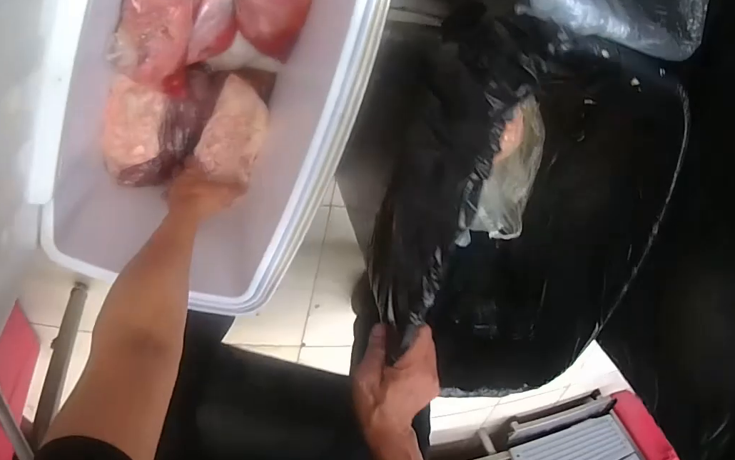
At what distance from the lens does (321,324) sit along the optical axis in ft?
3.297

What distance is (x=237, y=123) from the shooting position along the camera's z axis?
23.56 inches

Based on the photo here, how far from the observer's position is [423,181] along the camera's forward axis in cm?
38.5

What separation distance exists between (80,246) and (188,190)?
0.548 ft

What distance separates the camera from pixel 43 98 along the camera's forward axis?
0.976 ft

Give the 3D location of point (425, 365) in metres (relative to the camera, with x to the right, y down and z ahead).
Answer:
(0.062, 0.135, 0.423)

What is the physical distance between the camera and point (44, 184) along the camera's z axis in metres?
0.338

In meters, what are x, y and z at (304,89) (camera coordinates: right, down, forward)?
(-0.088, -0.202, 0.604)

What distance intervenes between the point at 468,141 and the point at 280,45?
1.138 ft

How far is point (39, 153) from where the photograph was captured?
0.319 metres

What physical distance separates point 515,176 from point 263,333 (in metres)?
0.633

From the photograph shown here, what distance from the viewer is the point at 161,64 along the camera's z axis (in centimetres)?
47.0

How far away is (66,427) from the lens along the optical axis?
0.208 m

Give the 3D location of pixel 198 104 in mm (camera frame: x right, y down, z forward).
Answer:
(-262, -195, 628)

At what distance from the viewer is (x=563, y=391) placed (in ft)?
4.839
